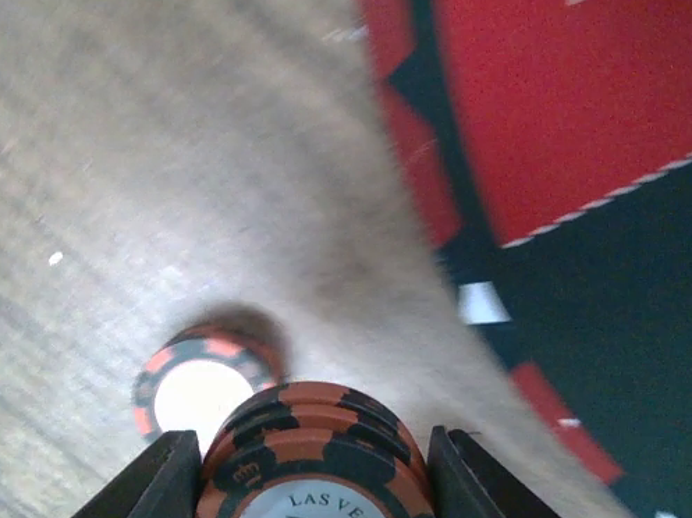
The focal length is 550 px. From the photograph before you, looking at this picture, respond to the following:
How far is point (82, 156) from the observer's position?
0.150m

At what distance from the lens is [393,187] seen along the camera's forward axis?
0.152 meters

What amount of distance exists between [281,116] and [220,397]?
78 mm

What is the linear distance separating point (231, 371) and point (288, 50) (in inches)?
3.44

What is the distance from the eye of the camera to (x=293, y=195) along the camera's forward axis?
0.499ft

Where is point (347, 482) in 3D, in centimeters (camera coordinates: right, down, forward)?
(0.0, 3.2, 7.6)

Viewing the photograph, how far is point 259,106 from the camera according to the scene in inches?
5.84

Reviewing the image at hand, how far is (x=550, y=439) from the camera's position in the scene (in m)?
0.163

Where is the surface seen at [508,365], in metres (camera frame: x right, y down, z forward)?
(0.046, 0.030, 0.158)

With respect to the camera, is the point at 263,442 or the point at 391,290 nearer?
the point at 263,442

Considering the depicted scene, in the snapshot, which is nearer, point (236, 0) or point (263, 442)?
point (263, 442)

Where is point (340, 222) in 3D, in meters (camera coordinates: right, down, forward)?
(-0.002, -0.010, 0.154)

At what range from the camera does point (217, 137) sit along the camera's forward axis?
150 mm

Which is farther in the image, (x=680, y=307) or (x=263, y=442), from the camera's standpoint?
(x=680, y=307)

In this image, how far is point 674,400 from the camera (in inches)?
6.27

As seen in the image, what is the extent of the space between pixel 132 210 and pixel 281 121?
0.050 metres

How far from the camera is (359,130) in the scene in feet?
0.491

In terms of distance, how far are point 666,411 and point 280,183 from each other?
0.418 ft

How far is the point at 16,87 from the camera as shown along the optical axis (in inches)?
5.77

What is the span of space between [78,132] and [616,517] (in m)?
0.195

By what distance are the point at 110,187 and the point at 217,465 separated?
102 mm

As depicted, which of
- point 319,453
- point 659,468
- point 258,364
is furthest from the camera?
point 659,468

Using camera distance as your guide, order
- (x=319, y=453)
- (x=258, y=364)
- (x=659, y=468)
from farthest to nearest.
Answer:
(x=659, y=468)
(x=258, y=364)
(x=319, y=453)
